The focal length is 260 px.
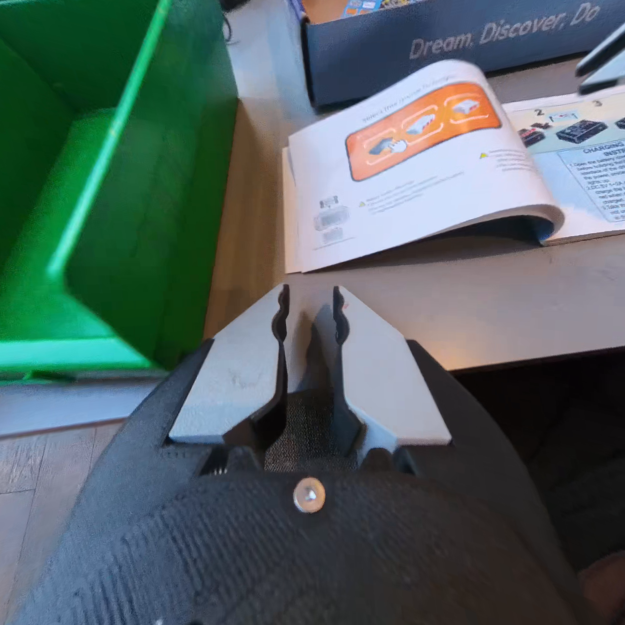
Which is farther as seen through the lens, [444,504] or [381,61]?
[381,61]

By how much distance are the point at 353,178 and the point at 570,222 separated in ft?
0.478

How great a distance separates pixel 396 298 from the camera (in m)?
0.169

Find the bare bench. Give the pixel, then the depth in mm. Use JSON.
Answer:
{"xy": [439, 304], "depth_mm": 165}

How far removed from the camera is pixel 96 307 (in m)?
0.083

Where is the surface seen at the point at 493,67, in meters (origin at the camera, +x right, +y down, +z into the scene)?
(0.159, -0.216, 0.231)

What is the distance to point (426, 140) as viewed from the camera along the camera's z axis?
173 mm

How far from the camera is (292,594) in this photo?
0.039m

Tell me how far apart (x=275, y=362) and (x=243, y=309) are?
0.330ft

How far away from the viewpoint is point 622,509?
0.181 m

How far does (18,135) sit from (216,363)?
32.0 cm

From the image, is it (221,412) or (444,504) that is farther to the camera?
(221,412)

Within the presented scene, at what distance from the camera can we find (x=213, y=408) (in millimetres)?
70

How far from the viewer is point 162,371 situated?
0.397 feet

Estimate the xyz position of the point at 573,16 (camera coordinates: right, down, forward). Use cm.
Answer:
(20.6, -23.4, 20.7)

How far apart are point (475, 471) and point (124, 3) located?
36.6cm

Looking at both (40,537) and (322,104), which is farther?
(40,537)

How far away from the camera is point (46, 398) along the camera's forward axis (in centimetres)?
16.6
